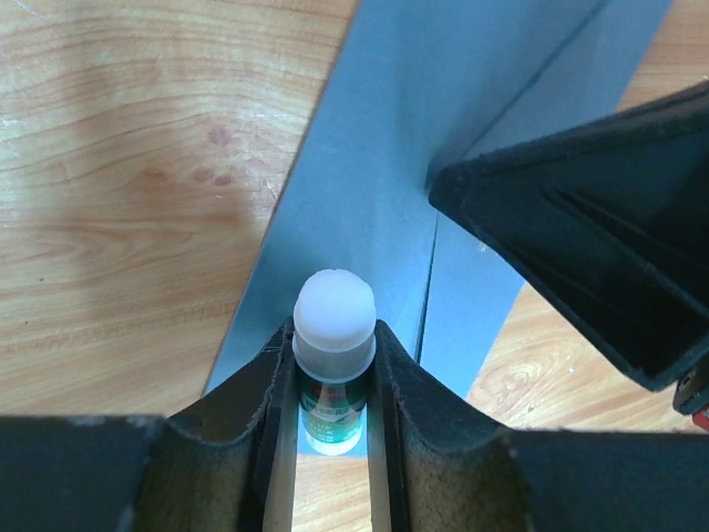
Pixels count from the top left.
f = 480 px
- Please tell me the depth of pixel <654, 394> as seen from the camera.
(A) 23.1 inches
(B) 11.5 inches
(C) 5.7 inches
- (B)
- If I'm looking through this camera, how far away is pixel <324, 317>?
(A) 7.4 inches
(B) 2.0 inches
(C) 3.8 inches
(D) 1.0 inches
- (C)
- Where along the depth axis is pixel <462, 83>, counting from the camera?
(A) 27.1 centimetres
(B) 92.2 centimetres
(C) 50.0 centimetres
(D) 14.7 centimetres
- (D)
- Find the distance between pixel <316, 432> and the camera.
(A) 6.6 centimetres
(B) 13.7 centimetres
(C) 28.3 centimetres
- (B)
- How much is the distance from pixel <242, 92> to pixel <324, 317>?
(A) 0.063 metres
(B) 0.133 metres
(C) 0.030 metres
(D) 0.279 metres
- (A)
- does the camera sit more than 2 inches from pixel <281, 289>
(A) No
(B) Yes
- (B)
